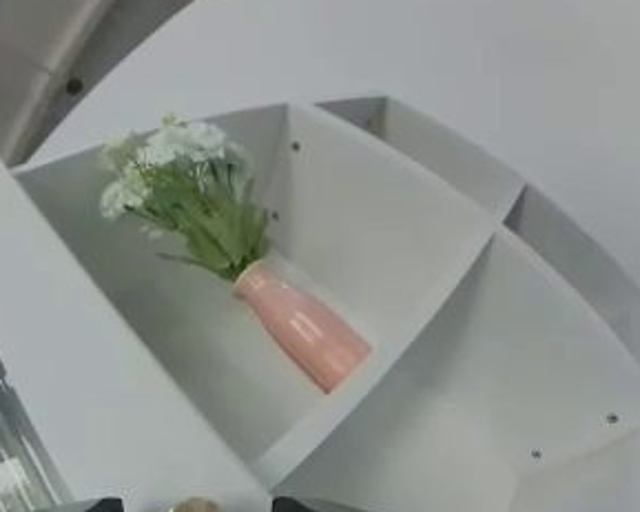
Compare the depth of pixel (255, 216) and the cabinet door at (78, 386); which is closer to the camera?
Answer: The cabinet door at (78, 386).
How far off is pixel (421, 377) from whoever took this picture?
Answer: 51.1 centimetres.
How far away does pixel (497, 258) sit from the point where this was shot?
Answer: 40.5 centimetres.
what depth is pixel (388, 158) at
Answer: 44.2 centimetres.
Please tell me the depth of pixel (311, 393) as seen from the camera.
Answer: 43.3 centimetres.
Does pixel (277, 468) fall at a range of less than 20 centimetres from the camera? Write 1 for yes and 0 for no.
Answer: 1
